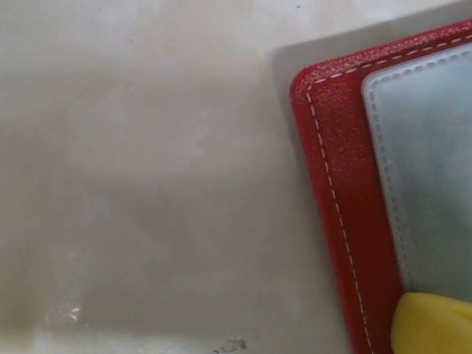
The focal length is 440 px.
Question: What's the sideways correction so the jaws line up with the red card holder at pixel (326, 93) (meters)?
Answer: 0.031 m to the right.

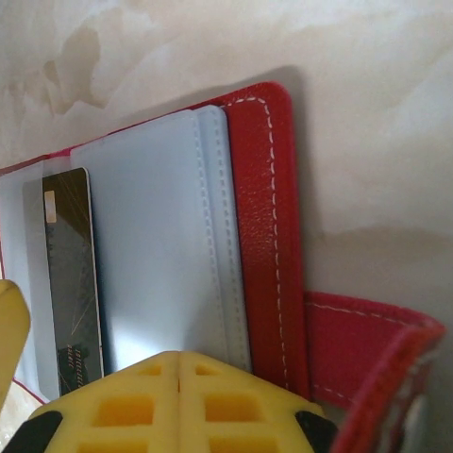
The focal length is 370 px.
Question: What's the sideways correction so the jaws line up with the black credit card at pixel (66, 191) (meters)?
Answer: 0.038 m to the left.

